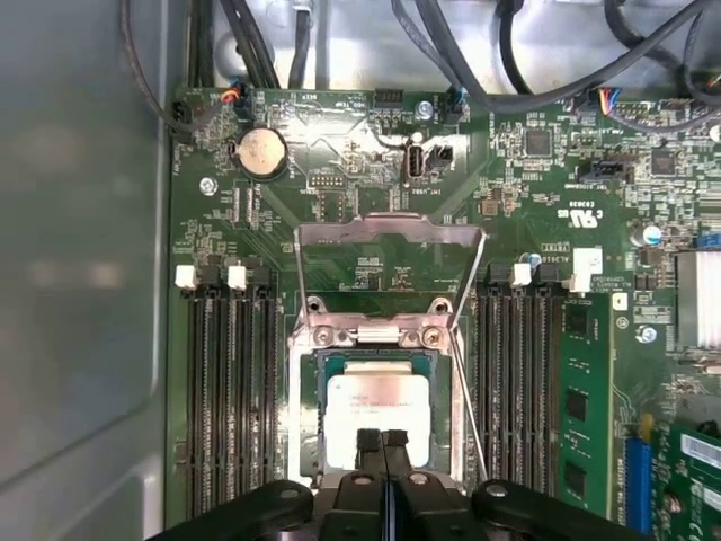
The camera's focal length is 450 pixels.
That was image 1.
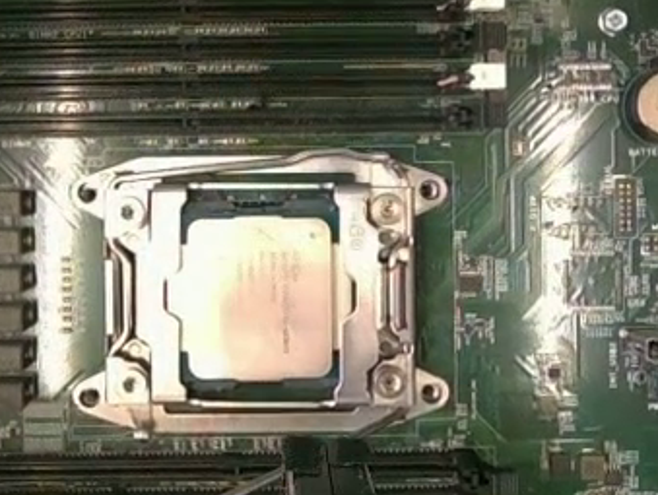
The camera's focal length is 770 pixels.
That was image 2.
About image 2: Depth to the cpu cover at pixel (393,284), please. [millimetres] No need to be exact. 210
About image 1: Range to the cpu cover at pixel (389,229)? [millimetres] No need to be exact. 140
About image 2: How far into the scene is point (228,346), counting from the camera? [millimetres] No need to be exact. 207
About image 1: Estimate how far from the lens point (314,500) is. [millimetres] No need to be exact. 107
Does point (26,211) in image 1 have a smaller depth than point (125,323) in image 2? Yes.
